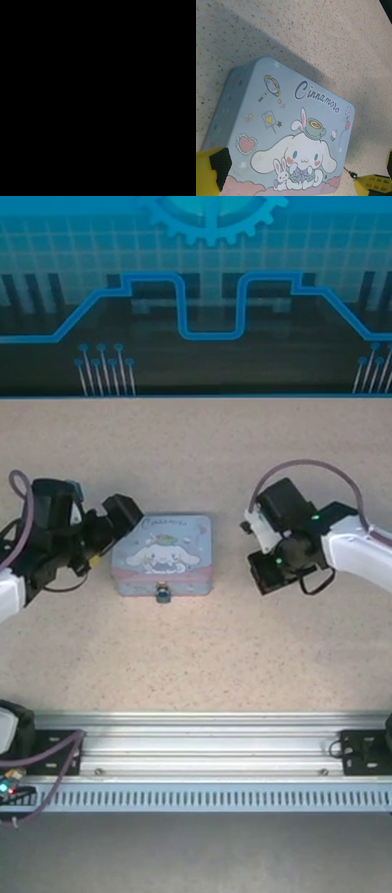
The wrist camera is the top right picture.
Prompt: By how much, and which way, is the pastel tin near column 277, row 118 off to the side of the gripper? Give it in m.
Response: For the pastel tin near column 277, row 118: 0.029 m to the left.

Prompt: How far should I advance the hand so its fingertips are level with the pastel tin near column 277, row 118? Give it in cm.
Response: That'd be 5.7 cm.

